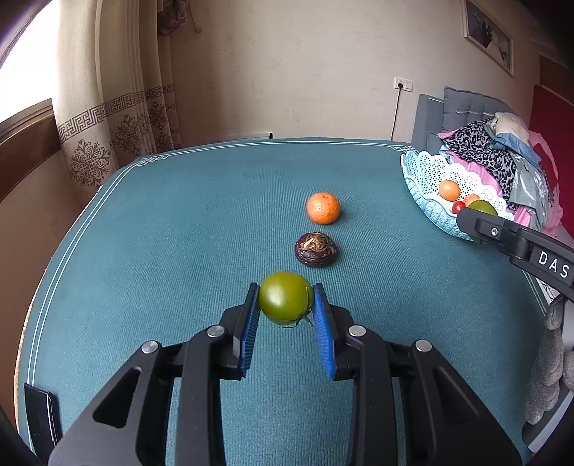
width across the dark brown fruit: 0.042 m
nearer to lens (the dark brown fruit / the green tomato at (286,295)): the green tomato
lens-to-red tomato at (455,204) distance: 0.264 m
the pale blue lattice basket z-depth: 0.332 m
